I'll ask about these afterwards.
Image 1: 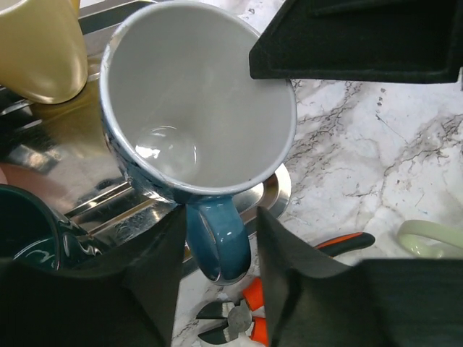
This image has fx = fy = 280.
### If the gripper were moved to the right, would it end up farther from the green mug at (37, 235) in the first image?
yes

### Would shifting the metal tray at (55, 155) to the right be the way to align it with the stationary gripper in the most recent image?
yes

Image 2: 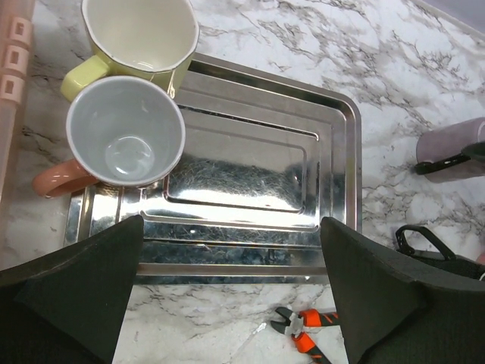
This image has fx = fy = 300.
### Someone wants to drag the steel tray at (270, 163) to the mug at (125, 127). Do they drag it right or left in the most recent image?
left

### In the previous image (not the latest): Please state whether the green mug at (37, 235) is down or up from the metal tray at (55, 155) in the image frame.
down

